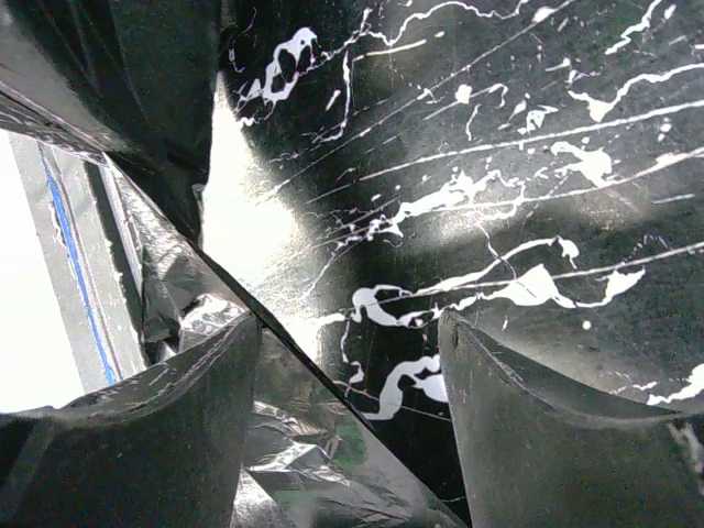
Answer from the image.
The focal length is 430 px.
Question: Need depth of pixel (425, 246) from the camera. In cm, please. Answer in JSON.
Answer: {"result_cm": 18.8}

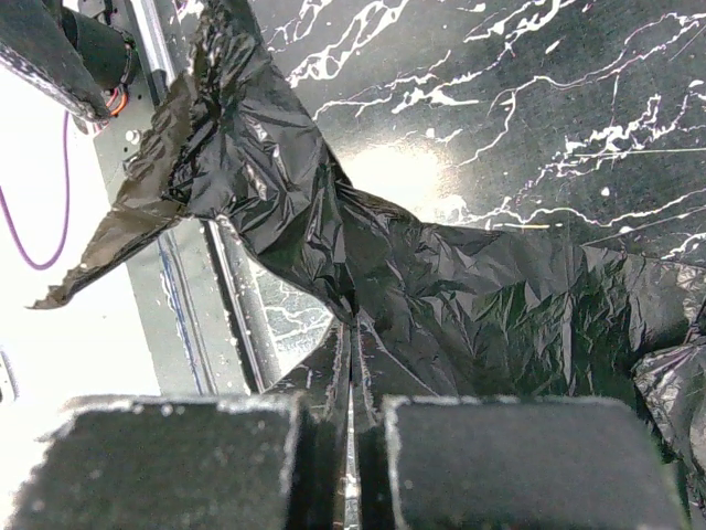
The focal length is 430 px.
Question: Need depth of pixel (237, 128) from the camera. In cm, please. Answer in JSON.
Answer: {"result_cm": 10.1}

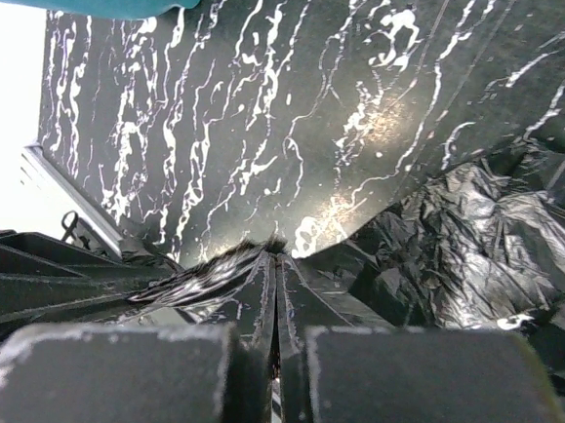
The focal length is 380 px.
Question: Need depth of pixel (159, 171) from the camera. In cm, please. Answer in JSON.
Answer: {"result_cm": 49.4}

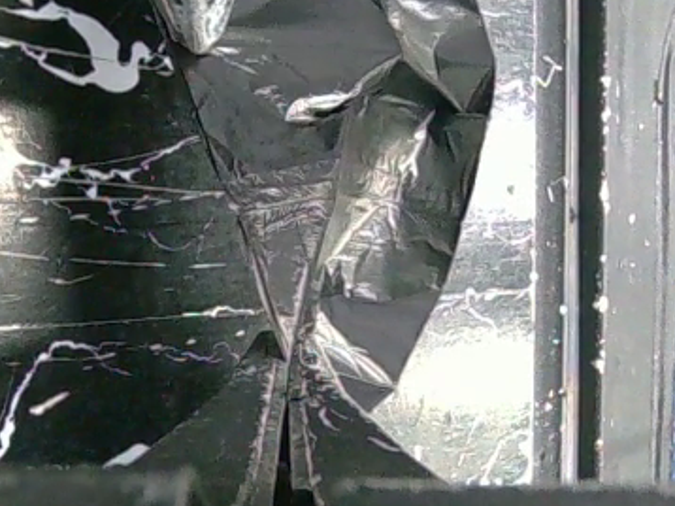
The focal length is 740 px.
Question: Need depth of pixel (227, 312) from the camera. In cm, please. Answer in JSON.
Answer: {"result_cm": 23.5}

